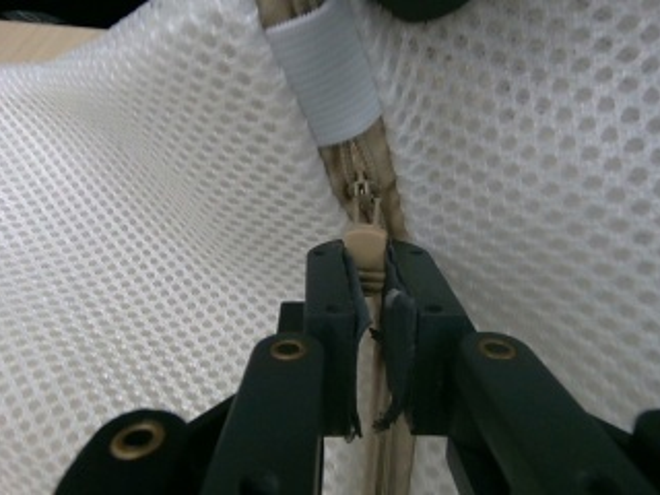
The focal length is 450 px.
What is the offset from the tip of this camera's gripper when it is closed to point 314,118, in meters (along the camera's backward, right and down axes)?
(-0.018, -0.014, -0.045)

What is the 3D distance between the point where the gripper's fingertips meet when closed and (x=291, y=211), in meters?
0.04

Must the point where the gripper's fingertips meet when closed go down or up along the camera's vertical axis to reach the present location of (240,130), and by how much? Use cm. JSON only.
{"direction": "up", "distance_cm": 4.0}

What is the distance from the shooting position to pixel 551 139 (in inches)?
3.59

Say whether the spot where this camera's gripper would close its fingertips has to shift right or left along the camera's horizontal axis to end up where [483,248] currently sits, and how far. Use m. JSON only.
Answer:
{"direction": "right", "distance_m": 0.027}

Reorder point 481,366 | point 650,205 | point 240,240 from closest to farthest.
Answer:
point 481,366 → point 650,205 → point 240,240

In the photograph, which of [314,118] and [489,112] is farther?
[314,118]

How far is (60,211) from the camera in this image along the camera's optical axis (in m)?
0.18

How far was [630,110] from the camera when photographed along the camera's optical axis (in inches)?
4.04

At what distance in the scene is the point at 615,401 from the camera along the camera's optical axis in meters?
0.10

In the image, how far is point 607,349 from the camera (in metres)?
0.10

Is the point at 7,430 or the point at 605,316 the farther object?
the point at 7,430

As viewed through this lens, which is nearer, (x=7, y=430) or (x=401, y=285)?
(x=401, y=285)

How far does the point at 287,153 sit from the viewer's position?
5.06 inches

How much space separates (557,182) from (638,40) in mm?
47

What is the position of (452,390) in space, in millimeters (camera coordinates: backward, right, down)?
(-75, 21, 24)

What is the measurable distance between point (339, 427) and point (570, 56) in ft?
0.32

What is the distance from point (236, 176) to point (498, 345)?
9.5 cm

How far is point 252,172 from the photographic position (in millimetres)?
134

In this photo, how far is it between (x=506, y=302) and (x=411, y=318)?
0.04 meters

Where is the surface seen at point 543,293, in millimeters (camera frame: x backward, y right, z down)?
(-101, 48, 10)

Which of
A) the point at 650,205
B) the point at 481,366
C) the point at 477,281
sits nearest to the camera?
the point at 481,366

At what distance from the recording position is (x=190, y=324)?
0.538 feet

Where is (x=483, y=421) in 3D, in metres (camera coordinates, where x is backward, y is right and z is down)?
(-0.060, 0.021, 0.023)

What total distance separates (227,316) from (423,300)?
0.330 ft

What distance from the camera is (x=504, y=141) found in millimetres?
94

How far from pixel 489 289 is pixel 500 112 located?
1.66 inches
